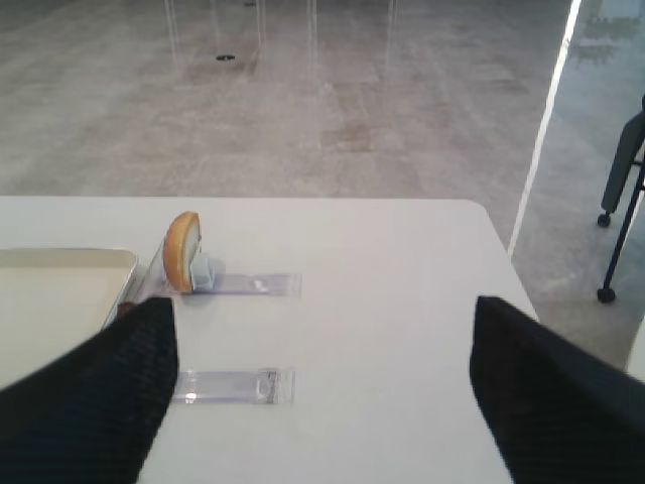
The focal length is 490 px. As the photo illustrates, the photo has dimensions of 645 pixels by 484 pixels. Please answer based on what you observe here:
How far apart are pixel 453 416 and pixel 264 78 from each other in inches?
137.54

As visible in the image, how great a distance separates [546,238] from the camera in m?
2.032

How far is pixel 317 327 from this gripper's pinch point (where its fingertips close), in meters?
0.432

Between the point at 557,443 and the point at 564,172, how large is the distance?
2681 millimetres

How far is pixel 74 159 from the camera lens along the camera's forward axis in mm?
2626

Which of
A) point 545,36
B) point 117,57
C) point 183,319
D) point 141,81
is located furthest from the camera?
point 545,36

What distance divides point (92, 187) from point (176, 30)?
276.0 centimetres

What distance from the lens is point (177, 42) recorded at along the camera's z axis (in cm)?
437.1

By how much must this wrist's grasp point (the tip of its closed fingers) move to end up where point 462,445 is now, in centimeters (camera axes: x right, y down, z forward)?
(11.9, 16.5, 30.8)

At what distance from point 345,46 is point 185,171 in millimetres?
2345

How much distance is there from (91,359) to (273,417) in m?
0.396

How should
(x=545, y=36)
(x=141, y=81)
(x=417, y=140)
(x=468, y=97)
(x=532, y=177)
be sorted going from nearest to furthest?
(x=532, y=177) → (x=417, y=140) → (x=468, y=97) → (x=141, y=81) → (x=545, y=36)

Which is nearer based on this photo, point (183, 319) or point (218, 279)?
point (183, 319)

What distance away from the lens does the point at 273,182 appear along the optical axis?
242.9 centimetres

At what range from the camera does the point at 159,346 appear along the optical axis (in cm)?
11.0

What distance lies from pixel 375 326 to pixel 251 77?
3.413 metres

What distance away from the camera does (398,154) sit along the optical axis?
2.645 metres

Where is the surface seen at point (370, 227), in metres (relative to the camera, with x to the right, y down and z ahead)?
(0.065, 0.001, 0.709)

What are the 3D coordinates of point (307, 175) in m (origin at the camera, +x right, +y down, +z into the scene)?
(-0.088, -0.256, 2.480)

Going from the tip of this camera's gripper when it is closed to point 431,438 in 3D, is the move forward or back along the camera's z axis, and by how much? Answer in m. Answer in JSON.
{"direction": "forward", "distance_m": 0.314}

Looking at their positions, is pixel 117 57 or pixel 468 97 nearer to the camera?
pixel 468 97

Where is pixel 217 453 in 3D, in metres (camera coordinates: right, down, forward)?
(-0.093, 0.195, 0.425)

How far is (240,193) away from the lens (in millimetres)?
2349

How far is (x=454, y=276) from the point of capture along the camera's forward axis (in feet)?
2.027

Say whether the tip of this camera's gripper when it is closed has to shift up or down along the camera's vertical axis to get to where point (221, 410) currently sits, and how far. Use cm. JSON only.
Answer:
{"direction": "down", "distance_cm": 14.6}

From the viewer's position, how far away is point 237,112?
3152 millimetres

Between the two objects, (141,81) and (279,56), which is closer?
(141,81)
